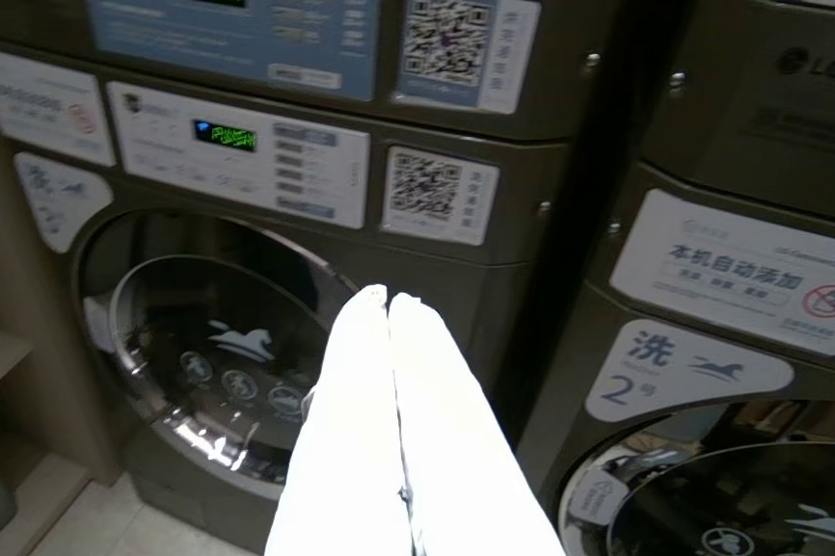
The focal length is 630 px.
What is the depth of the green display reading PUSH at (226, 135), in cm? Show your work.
Physical size ≈ 6.3 cm
Opposite edges: (194, 129), (255, 142)
Size in the image = √((255 − 194)² + (142 − 129)²) = 62 px
Depth = focal length × physical size ÷ size in the image = 630 × 6.3 ÷ 62 = 64.0 cm
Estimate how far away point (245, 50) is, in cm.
54.4
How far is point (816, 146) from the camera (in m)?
0.437
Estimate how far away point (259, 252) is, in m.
0.715
